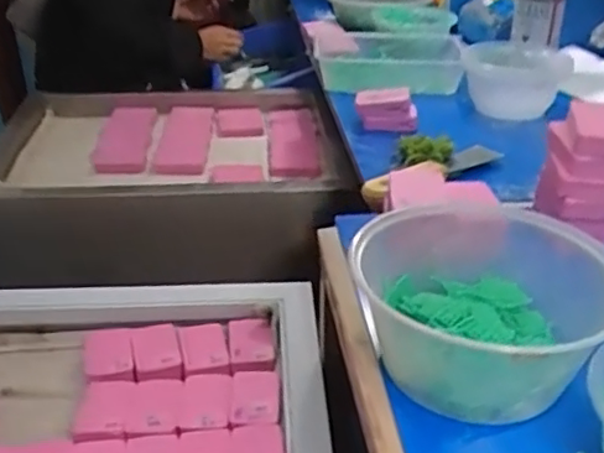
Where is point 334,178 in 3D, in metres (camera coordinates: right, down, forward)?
(0.043, -0.062, 0.932)

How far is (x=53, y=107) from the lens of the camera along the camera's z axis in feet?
3.82

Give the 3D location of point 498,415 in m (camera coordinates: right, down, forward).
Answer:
(0.115, 0.111, 0.419)

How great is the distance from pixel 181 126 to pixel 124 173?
23.2 cm

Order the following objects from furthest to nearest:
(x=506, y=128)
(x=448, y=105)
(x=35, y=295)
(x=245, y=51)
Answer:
(x=245, y=51) → (x=448, y=105) → (x=506, y=128) → (x=35, y=295)

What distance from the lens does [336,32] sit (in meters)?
1.10

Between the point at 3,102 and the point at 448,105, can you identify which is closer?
the point at 448,105

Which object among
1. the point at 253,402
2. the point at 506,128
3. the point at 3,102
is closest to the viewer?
the point at 253,402

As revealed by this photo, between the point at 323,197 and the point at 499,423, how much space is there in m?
0.52

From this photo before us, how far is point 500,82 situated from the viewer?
88.7cm

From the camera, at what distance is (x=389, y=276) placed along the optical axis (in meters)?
0.51

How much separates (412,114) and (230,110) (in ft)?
1.41

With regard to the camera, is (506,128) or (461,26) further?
(461,26)

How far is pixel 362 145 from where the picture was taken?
843mm

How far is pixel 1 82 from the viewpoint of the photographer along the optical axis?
1.27 metres

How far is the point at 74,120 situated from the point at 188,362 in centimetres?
56.7

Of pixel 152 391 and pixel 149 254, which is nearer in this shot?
pixel 152 391

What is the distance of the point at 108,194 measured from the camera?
879mm

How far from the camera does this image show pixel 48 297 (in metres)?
0.79

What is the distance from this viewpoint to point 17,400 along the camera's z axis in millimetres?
707

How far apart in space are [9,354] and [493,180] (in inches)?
21.47

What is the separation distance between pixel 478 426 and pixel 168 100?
902 millimetres

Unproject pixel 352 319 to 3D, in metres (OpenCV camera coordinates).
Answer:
(0.037, 0.069, 0.533)
